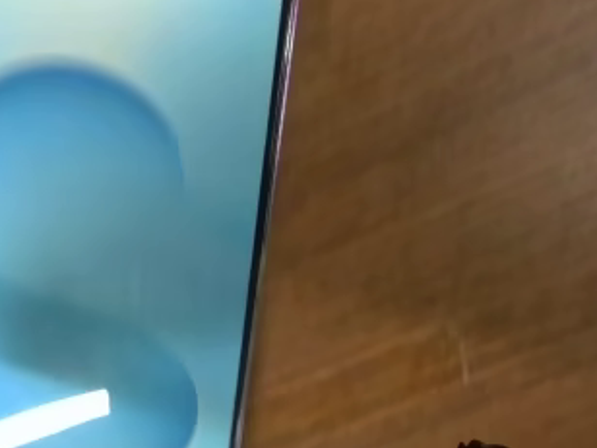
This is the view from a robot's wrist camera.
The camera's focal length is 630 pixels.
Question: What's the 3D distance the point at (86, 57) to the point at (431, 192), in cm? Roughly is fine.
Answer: 7

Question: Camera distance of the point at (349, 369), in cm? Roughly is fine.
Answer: 14

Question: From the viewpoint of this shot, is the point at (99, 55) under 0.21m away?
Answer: yes

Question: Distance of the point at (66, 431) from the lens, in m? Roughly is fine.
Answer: 0.12

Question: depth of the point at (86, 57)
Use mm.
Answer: 92

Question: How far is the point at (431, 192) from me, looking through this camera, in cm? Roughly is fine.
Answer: 12

